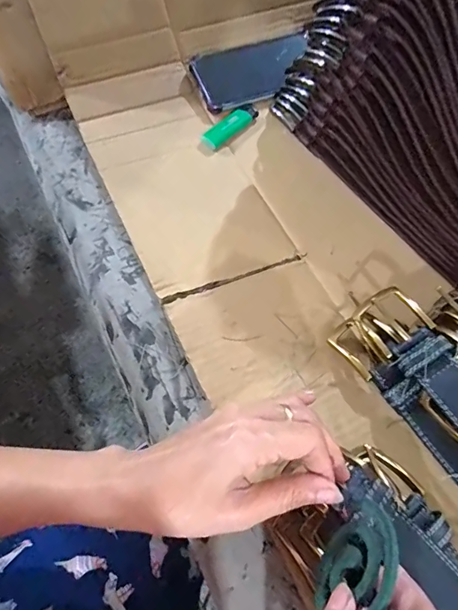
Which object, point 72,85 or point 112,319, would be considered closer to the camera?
point 112,319

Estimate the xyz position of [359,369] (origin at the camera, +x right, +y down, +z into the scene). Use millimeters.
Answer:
(113, 56, 357)

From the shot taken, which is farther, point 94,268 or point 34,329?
point 34,329

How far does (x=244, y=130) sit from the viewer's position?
49.3cm

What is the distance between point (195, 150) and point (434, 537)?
0.425m

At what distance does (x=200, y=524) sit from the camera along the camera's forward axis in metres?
0.224

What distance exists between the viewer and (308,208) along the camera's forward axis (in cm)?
44.7

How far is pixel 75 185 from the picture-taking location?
0.446 metres

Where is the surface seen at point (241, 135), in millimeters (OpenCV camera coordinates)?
(15, -201, 490)

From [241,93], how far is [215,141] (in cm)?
9.0

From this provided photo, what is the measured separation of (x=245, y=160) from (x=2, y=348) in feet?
3.350

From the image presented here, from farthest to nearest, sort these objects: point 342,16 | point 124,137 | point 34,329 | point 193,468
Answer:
point 34,329
point 124,137
point 342,16
point 193,468

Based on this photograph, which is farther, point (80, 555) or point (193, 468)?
point (80, 555)

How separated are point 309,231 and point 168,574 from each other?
35.5cm

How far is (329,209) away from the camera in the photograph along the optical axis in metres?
0.449

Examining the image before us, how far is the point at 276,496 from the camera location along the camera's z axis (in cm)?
23.2

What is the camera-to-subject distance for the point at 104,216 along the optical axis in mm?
427

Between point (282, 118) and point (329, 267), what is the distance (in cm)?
22.7

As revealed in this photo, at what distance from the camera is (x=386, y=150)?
428 mm

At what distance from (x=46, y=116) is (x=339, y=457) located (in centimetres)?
49.0

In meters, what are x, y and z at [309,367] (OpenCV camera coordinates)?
(0.069, 0.053, 0.353)

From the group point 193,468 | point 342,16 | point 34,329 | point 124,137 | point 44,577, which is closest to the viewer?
point 193,468

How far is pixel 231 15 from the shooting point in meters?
0.531
